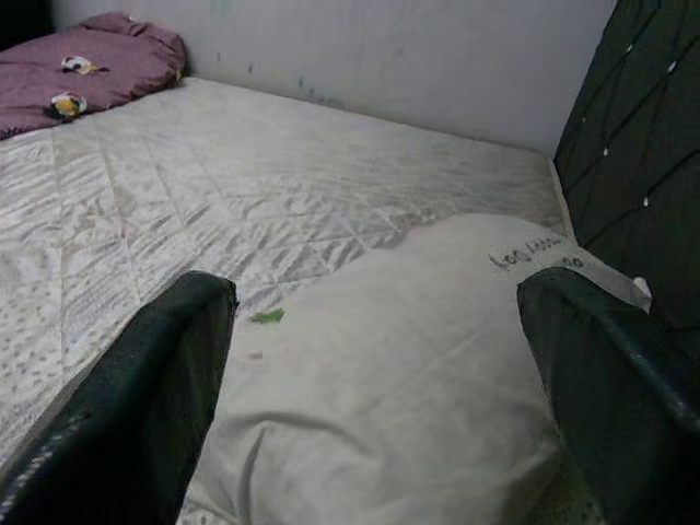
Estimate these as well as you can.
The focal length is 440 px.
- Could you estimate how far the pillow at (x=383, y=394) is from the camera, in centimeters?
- About 36.2 cm.
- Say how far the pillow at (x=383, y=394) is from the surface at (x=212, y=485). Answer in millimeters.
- About 186 mm.
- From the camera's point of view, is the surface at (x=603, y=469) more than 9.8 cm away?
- No.
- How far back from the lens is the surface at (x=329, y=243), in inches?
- About 32.3 in.
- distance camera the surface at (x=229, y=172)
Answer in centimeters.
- About 100.2 cm.
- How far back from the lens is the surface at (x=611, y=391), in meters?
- About 0.072 m.
